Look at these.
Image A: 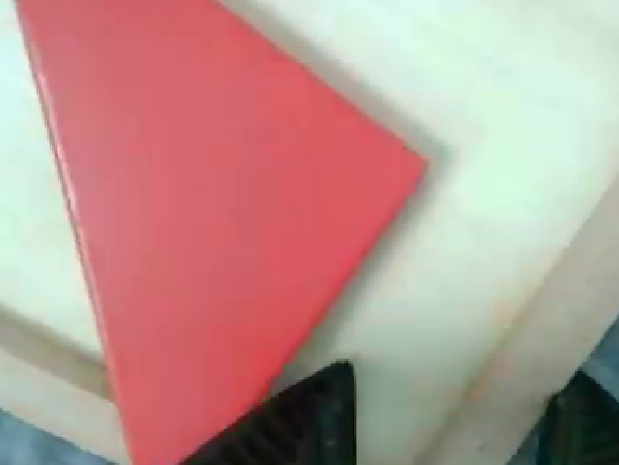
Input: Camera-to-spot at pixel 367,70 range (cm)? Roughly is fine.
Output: 11 cm
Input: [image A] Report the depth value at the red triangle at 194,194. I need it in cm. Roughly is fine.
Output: 11 cm
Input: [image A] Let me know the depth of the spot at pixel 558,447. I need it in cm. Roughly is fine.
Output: 11 cm
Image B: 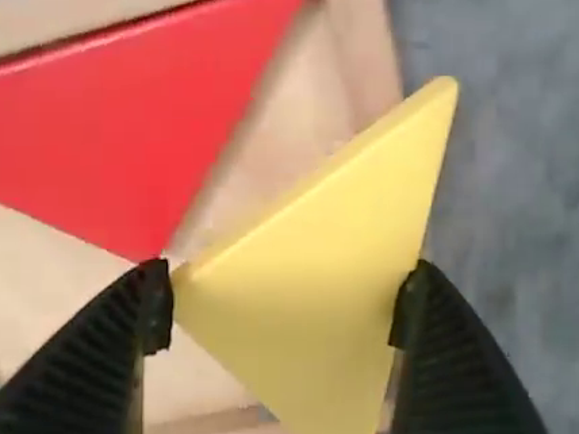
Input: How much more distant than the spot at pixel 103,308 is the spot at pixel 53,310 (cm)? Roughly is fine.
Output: 4 cm
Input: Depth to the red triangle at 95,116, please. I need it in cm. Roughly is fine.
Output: 11 cm
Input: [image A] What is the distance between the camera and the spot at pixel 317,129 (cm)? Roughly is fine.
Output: 11 cm
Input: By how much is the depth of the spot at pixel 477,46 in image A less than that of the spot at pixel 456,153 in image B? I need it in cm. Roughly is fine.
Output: 3 cm
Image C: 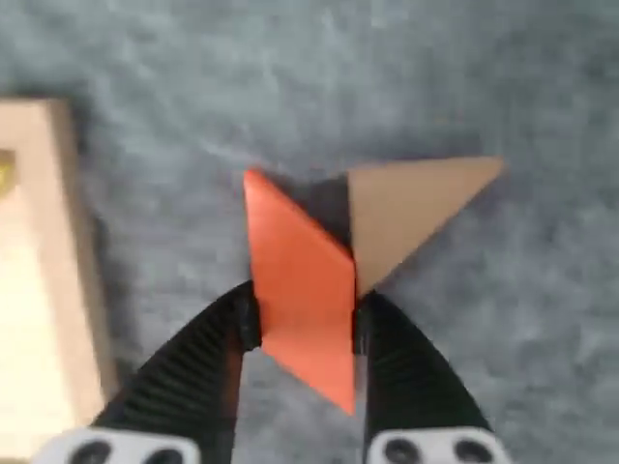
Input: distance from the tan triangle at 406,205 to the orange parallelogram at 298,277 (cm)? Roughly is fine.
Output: 3 cm
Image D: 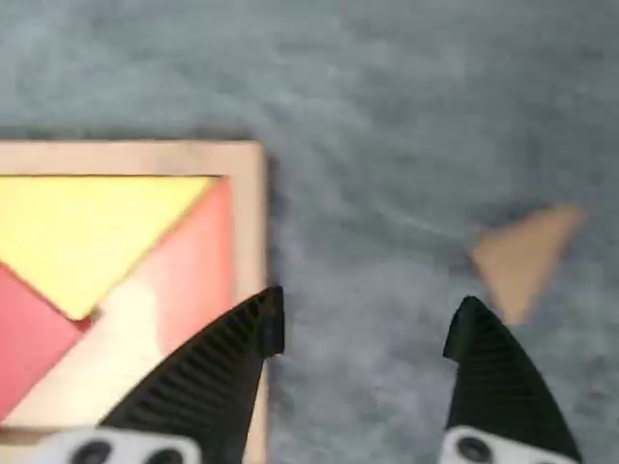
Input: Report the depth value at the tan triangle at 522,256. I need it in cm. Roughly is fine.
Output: 14 cm
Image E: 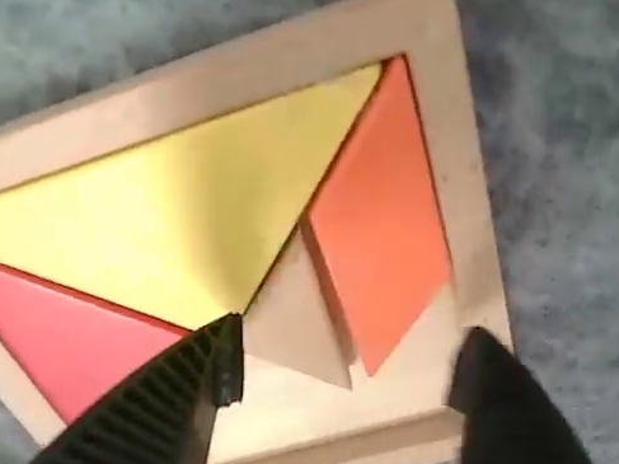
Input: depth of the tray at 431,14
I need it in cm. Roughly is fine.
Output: 10 cm
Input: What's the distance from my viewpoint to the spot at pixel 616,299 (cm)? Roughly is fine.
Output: 14 cm
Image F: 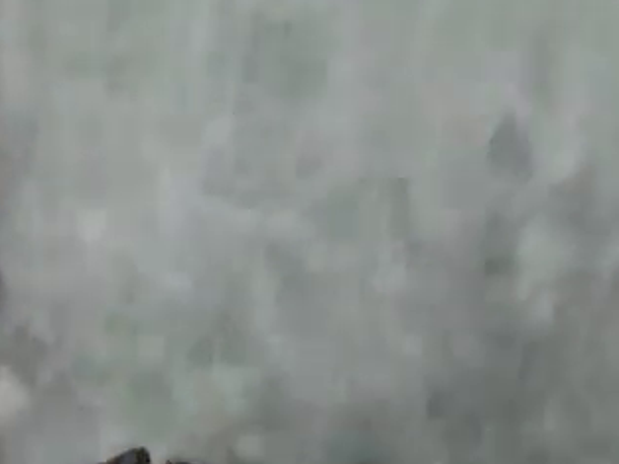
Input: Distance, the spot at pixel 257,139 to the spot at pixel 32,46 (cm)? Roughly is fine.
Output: 5 cm
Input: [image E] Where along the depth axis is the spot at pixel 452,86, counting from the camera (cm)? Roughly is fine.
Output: 10 cm
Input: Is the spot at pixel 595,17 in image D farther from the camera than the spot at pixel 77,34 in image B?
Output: Yes
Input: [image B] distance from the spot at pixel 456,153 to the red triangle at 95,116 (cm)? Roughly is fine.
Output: 8 cm
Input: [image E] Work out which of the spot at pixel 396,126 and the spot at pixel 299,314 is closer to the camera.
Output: The spot at pixel 396,126
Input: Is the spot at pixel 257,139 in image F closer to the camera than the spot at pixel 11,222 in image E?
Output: No
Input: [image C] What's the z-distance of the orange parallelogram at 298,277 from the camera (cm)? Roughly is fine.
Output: 11 cm
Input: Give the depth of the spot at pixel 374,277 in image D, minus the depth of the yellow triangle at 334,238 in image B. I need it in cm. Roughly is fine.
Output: 4 cm
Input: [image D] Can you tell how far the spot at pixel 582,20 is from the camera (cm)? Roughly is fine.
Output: 13 cm
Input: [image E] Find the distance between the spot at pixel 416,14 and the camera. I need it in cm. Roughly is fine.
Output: 10 cm
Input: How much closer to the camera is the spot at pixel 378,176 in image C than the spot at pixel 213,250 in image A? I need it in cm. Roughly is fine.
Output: 2 cm
